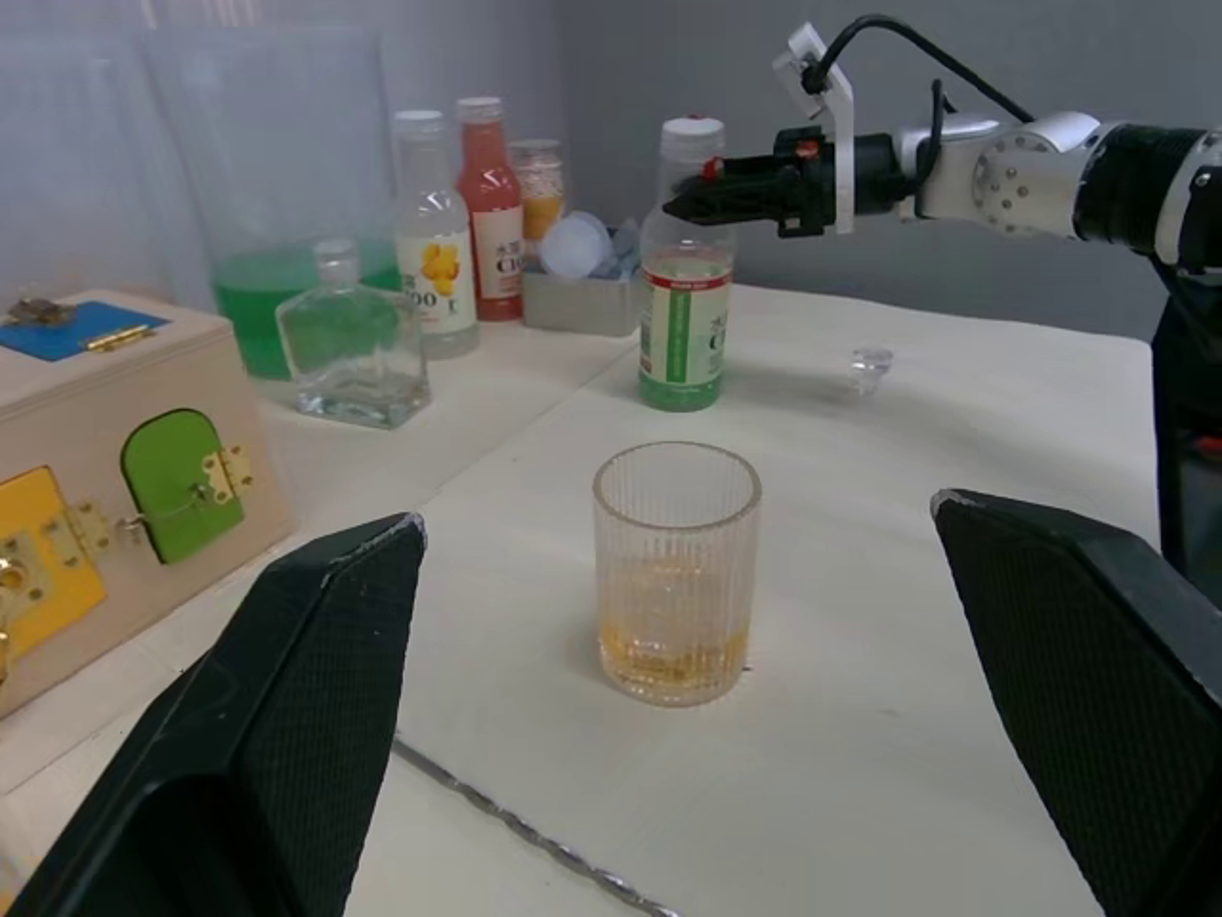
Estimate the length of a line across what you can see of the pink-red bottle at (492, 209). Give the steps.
Physical span ≈ 19.7 cm
Endpoints: (474, 97), (510, 320)
Apparent span = √((510 - 474)² + (320 - 97)²) = 226 px
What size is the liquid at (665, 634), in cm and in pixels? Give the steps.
Physical span ≈ 6.3 cm
Endpoints: (600, 634), (747, 634)
Apparent span = 747 - 600 = 147 px
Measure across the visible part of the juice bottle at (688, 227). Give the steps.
Physical span ≈ 19.4 cm
Endpoints: (683, 410), (691, 120)
Apparent span = √((691 - 683)² + (410 - 120)²) = 290 px
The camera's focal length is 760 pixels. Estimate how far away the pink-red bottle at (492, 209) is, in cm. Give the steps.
Depth = focal length · physical span / apparent span = 760 · 19.7 / 226 = 66.2 cm
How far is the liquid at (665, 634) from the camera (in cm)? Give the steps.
Depth = focal length · physical span / apparent span = 760 · 6.3 / 147 = 32.6 cm
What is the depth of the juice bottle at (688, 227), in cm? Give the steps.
Depth = focal length · physical span / apparent span = 760 · 19.4 / 290 = 50.8 cm
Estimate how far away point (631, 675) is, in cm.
32.1
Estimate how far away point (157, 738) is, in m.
0.058
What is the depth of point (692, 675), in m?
0.317
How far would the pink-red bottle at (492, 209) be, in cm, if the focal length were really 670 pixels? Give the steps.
Depth = focal length · physical span / apparent span = 670 · 19.7 / 226 = 58.4 cm
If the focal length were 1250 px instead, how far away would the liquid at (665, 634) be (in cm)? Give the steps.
Depth = focal length · physical span / apparent span = 1250 · 6.3 / 147 = 53.6 cm
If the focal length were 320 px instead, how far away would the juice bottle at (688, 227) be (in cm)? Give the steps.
Depth = focal length · physical span / apparent span = 320 · 19.4 / 290 = 21.4 cm
